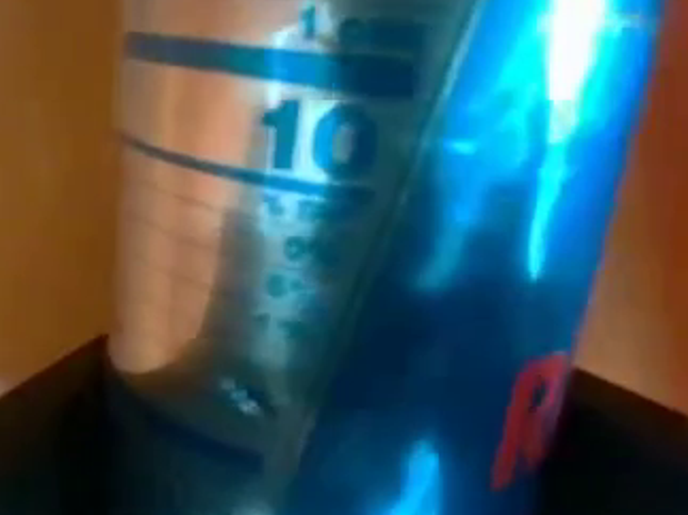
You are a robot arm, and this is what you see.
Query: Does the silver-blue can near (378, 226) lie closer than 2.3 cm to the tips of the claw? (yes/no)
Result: No.
